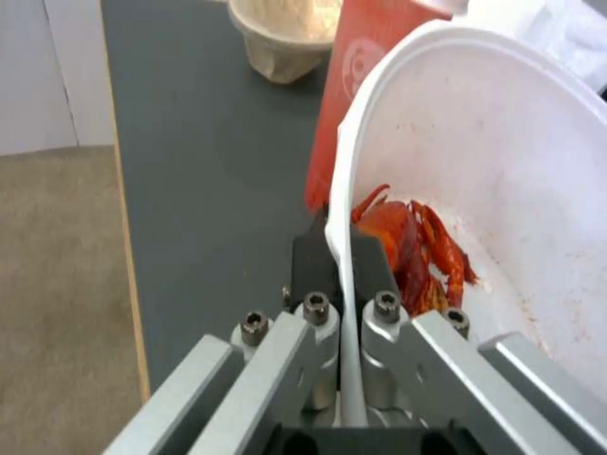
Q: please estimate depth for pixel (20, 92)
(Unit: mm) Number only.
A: 1027
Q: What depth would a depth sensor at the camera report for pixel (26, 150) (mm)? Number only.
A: 1135
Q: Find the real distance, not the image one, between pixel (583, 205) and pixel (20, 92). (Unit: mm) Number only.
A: 1442
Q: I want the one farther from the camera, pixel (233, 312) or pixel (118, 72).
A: pixel (118, 72)
